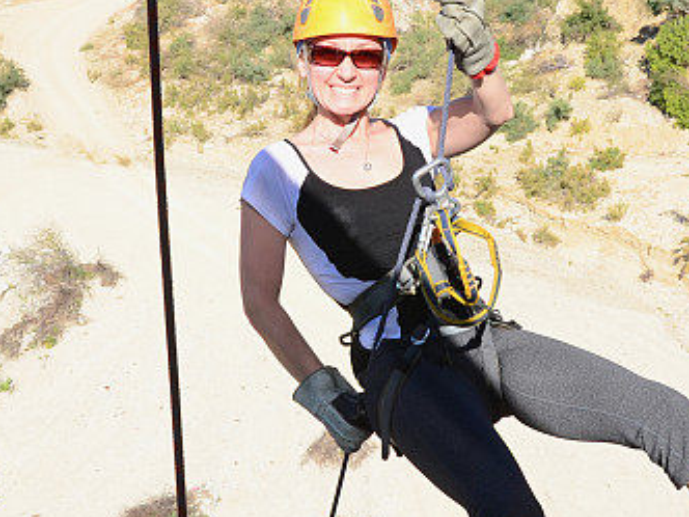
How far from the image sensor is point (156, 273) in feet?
44.7

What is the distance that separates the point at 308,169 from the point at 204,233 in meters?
10.9

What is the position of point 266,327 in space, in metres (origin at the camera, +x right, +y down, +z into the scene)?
(-0.32, 0.29, 3.71)

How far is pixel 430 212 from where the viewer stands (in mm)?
3265

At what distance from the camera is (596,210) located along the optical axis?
1336 cm

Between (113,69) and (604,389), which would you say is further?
(113,69)

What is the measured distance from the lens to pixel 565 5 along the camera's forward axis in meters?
17.8

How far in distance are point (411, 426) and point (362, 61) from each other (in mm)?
1487

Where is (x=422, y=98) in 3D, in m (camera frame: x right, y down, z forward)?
(1.46, -2.93, 16.40)

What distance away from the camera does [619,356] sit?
428 inches

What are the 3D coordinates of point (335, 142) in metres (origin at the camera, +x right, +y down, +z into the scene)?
(-0.03, -0.48, 3.71)

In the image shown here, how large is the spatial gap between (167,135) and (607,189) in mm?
7990

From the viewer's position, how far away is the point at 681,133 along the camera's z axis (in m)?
14.2

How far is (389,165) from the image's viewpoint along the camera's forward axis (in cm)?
375

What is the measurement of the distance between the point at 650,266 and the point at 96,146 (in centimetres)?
1051

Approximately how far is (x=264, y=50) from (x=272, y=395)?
32.9ft

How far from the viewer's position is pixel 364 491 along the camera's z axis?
31.9 ft

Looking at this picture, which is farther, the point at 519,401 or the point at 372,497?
the point at 372,497

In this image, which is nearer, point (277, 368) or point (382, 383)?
point (382, 383)

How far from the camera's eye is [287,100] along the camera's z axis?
17.5 meters

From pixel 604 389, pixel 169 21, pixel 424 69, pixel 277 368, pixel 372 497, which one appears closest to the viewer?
pixel 604 389

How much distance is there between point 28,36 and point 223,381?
536 inches

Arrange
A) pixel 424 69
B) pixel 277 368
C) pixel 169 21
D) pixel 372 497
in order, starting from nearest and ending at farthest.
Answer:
1. pixel 372 497
2. pixel 277 368
3. pixel 424 69
4. pixel 169 21
